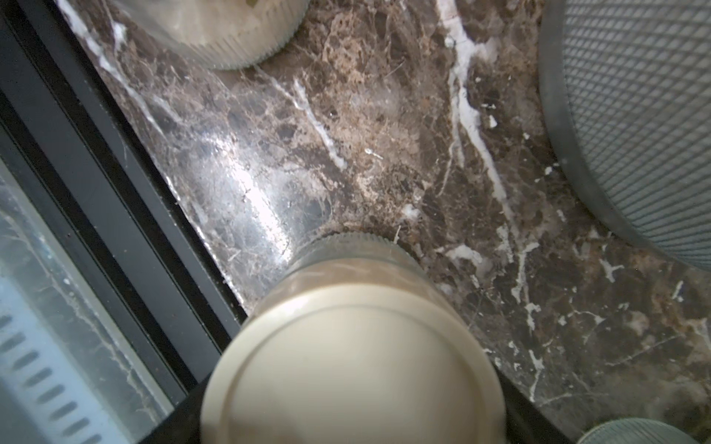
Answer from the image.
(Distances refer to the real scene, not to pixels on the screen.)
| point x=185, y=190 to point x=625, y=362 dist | 26.3 cm |
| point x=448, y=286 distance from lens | 13.7 cm |
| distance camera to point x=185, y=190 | 12.9 cm |
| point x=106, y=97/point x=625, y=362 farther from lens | point x=625, y=362 |
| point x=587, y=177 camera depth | 11.8 cm |
